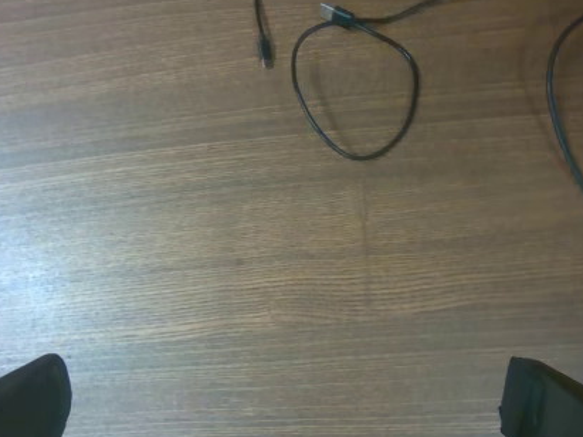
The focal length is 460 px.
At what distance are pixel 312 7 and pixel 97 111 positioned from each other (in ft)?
0.660

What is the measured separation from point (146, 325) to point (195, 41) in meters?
0.236

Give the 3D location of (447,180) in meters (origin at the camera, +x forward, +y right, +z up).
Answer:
(0.352, 0.120, 0.029)

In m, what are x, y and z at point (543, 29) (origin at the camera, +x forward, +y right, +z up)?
(0.367, 0.205, 0.153)

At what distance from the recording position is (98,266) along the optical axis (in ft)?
1.190

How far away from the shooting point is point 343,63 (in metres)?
0.374

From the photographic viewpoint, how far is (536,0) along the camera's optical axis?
371mm

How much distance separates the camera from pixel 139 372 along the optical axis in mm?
347

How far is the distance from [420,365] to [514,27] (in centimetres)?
27.8

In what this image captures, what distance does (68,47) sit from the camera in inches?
15.58

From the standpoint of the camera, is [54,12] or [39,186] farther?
[54,12]

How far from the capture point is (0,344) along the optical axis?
0.359m

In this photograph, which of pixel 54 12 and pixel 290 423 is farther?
pixel 54 12

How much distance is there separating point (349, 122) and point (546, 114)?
154mm

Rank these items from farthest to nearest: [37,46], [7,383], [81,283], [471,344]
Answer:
[37,46], [81,283], [471,344], [7,383]

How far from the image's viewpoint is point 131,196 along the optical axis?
0.370 m

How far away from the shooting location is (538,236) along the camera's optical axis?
0.341 meters
